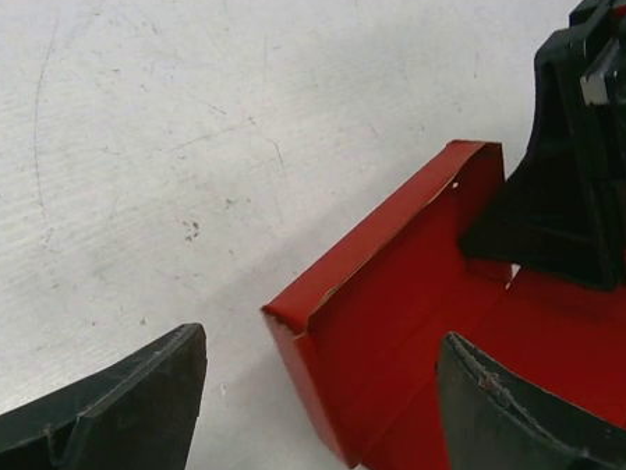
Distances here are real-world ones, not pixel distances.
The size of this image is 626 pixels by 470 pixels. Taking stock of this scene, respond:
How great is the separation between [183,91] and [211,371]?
0.165 m

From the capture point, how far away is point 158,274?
286 millimetres

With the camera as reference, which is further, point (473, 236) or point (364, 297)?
point (473, 236)

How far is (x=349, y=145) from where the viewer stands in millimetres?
349

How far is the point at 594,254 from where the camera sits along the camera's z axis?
21.2cm

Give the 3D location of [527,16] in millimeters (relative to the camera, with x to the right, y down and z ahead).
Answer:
(172, -175, 443)

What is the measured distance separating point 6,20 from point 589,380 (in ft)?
1.148

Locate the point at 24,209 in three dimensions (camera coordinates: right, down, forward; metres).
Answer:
(-0.145, -0.012, 0.281)

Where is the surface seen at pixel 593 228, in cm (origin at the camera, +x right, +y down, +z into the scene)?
(10.5, -0.3, 20.1)

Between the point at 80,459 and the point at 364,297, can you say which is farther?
the point at 364,297

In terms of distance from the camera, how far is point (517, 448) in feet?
0.256

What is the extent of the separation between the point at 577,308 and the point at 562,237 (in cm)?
4.1

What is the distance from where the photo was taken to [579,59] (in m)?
0.170

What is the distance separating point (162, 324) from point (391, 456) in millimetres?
130

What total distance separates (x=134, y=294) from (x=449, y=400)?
19.6 centimetres

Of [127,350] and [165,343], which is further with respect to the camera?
[127,350]

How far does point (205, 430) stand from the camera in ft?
0.859

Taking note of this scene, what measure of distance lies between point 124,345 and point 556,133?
8.41 inches

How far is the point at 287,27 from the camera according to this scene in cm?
37.2

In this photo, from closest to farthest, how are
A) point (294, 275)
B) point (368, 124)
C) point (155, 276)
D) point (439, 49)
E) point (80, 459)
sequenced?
point (80, 459) → point (155, 276) → point (294, 275) → point (368, 124) → point (439, 49)

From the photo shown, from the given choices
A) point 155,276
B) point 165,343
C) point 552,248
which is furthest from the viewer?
point 155,276

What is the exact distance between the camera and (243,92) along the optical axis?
0.343 m

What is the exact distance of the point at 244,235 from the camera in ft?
1.007
